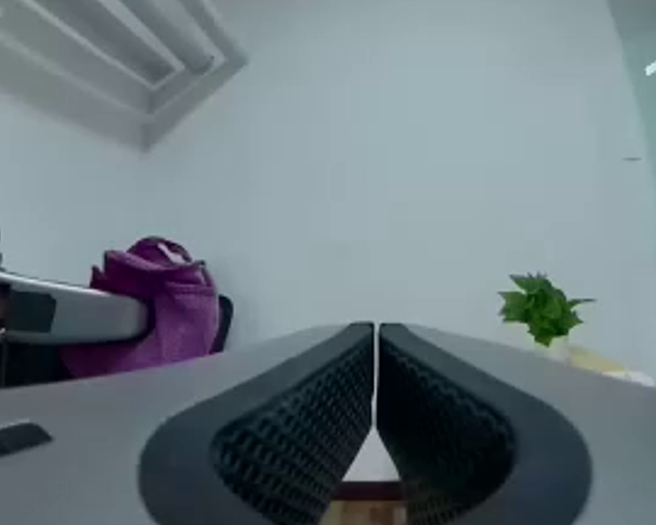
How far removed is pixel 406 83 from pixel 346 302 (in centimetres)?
98.5

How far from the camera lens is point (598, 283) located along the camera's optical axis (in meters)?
1.332

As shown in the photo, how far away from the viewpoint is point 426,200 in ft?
4.800

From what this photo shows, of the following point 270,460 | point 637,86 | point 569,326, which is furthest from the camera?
point 637,86

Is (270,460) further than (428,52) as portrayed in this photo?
No

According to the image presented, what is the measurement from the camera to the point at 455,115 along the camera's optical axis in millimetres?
1421

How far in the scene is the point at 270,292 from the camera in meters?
1.595

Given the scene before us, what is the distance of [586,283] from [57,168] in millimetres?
2168

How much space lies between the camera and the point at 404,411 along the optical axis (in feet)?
0.332

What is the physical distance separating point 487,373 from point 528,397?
0.014 metres

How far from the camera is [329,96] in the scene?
5.013ft

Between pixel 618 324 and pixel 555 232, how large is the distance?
19.52 inches

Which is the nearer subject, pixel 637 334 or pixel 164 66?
pixel 637 334

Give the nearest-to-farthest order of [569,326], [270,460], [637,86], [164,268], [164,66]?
[270,460], [164,268], [569,326], [637,86], [164,66]

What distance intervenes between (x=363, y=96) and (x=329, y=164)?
0.347m

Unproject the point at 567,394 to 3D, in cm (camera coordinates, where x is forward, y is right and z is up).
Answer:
(7.0, 4.9, -3.1)

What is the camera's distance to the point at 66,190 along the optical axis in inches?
52.16

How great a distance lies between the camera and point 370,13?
1476 mm

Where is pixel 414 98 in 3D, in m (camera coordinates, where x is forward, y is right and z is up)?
(1.453, 0.370, 0.707)

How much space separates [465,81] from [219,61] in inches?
47.77

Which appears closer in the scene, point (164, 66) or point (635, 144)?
point (635, 144)

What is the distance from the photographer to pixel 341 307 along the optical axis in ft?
5.052

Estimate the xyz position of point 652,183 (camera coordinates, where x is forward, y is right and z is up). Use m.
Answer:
(1.253, 1.451, 0.265)
